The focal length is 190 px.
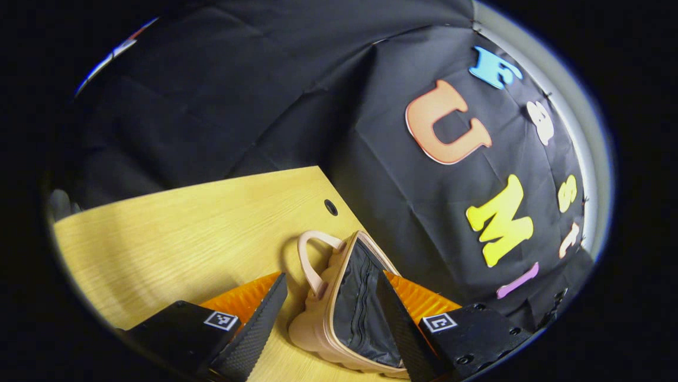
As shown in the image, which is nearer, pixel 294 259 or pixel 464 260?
pixel 294 259

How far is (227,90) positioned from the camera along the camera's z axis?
1.296ft

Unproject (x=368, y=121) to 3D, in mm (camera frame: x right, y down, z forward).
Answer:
(95, -254, 563)

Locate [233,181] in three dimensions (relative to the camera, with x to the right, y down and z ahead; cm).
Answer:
(-16.1, -1.8, 25.9)

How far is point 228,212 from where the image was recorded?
21.4cm

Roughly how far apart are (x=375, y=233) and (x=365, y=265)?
1.015 ft

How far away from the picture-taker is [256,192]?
0.949ft

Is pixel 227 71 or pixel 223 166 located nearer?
pixel 227 71

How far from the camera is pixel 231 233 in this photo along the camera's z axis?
199 millimetres

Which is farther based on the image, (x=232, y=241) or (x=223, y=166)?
(x=223, y=166)

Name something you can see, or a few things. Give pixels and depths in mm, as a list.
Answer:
- tabletop (197,230): 161 mm

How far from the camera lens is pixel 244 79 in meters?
0.396

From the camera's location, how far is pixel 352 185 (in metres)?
0.616

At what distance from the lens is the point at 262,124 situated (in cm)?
55.9

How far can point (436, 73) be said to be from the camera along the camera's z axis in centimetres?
49.1

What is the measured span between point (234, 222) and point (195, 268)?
0.302ft

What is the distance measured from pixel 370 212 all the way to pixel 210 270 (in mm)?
533

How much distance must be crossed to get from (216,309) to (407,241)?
63.9cm
